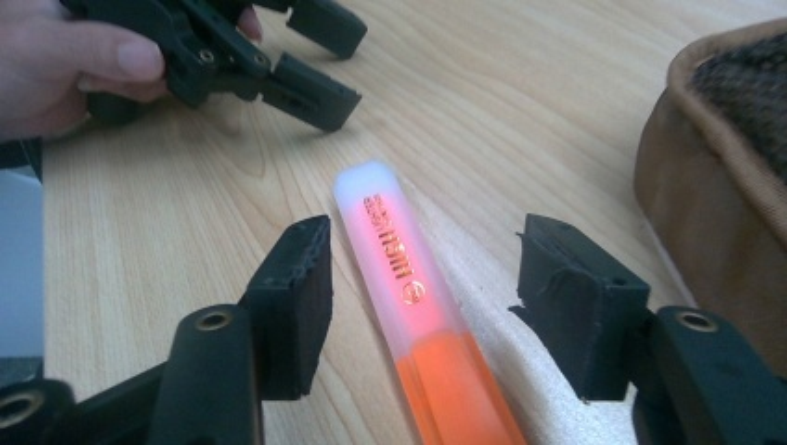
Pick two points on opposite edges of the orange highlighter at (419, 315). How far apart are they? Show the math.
Real size: about 2.4 cm
Edges: (383, 333), (452, 299)
Size in pixels = sqrt((452 - 383)^2 + (333 - 299)^2) = 77 px
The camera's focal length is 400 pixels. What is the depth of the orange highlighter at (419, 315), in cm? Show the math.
Depth = focal length * real size / size in pixels = 400 * 2.4 / 77 = 12.5 cm
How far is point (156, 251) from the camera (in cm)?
17.0
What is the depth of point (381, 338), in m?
0.132
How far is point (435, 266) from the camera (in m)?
0.133
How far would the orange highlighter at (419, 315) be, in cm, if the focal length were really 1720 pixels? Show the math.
Depth = focal length * real size / size in pixels = 1720 * 2.4 / 77 = 53.6 cm
